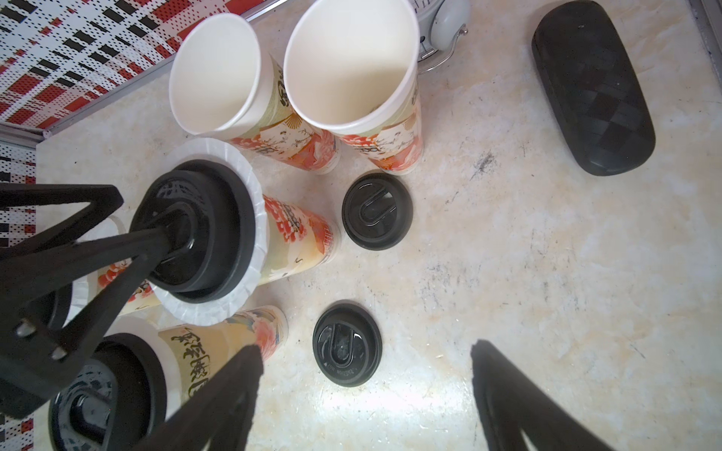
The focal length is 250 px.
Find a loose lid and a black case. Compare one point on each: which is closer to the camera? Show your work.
Loose lid: at (347, 343), depth ≈ 29.9 cm
Black case: at (593, 85), depth ≈ 22.6 cm
Depths: 22.6 < 29.9
Closer: black case
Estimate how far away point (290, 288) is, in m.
0.349
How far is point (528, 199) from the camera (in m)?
0.267
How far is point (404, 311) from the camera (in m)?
0.298
